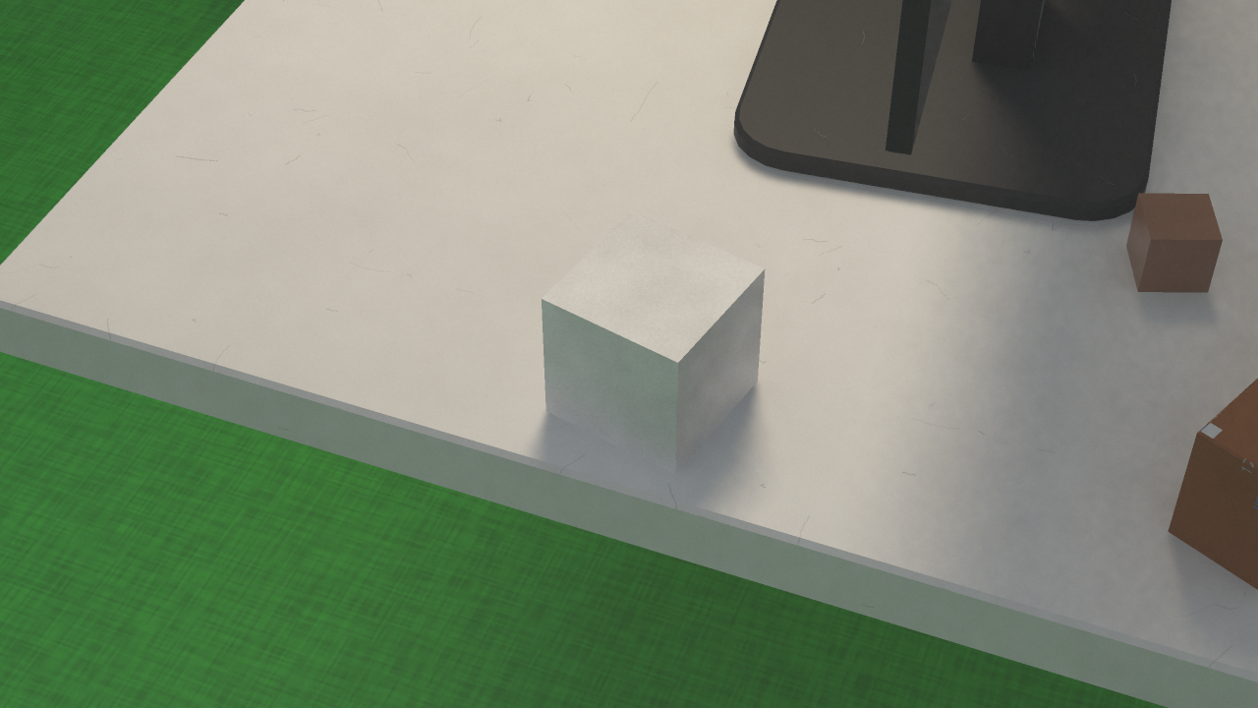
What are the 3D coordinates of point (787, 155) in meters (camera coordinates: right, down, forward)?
(0.064, -0.080, 0.807)

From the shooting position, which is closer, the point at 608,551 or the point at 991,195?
the point at 991,195

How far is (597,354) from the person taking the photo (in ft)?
2.23

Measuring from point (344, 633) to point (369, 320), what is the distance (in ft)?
3.46

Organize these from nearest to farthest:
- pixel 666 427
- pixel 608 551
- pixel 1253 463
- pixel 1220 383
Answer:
1. pixel 1253 463
2. pixel 666 427
3. pixel 1220 383
4. pixel 608 551

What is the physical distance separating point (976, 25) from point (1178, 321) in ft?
0.61

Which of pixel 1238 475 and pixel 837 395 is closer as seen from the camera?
pixel 1238 475

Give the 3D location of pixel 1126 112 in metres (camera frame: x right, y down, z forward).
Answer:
(0.207, -0.100, 0.826)

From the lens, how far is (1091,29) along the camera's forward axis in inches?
34.17

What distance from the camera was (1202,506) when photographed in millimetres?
658

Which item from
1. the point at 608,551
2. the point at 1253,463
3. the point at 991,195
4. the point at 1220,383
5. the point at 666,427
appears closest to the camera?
the point at 1253,463

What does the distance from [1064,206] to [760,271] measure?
0.536ft

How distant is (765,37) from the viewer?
0.86 meters

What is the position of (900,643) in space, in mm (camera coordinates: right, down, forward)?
(240, 256, 1756)

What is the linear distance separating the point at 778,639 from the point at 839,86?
3.251 feet

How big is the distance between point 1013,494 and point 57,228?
38.6cm

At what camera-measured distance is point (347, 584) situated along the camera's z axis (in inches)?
70.97

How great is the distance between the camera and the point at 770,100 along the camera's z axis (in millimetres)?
831

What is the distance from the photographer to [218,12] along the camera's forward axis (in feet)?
8.00

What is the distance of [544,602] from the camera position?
178.8 centimetres

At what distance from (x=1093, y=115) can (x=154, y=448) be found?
1.29 meters

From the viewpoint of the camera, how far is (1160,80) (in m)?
0.84
